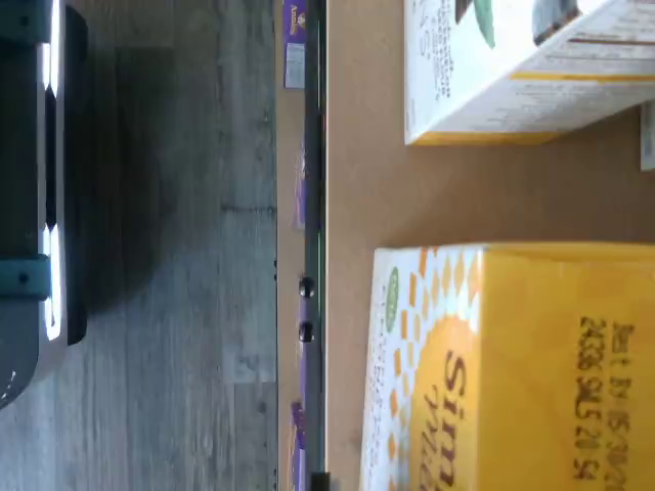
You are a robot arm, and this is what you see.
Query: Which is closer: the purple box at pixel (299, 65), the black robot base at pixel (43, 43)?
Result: In the comparison between the purple box at pixel (299, 65) and the black robot base at pixel (43, 43), the closer to the camera is the black robot base.
